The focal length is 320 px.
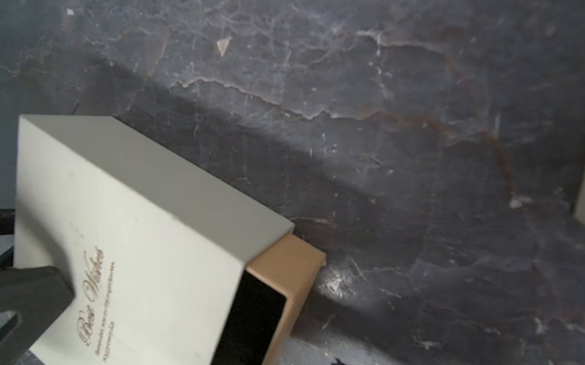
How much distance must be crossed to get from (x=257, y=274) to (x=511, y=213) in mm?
69

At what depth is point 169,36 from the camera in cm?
12.0

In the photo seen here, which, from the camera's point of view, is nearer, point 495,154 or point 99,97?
point 495,154

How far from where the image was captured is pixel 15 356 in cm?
9.9

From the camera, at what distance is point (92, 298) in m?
0.11

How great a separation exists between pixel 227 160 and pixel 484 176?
0.08 metres

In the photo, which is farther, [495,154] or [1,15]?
[1,15]

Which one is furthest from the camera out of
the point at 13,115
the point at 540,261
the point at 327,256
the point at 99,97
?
the point at 13,115

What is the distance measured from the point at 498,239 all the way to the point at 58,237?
0.456 feet

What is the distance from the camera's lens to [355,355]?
11.0cm

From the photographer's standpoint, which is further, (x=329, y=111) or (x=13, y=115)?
(x=13, y=115)

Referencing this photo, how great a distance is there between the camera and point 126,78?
13.1 centimetres

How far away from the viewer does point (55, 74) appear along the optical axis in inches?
5.76

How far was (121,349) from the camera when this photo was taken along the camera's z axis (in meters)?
0.10

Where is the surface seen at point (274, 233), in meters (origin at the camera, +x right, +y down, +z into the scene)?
(-0.006, 0.015, 0.102)

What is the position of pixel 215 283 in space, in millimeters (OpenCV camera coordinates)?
(-21, 26, 86)

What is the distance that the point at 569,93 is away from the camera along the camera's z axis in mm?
81

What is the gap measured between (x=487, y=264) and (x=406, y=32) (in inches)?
2.49

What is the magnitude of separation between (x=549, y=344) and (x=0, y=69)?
9.77 inches

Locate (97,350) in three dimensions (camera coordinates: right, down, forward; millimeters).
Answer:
(-71, 57, 109)

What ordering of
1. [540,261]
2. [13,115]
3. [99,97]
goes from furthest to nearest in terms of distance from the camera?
[13,115] → [99,97] → [540,261]

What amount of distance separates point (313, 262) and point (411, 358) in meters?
0.04

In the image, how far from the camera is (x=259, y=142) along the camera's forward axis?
0.11m
